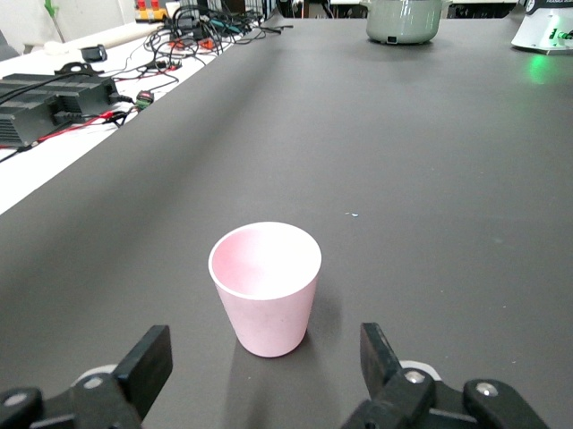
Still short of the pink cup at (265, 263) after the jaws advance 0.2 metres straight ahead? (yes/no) No
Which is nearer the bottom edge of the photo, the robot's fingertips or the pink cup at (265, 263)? The robot's fingertips
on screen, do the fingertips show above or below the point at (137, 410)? Above
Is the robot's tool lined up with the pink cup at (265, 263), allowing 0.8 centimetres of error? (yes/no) No
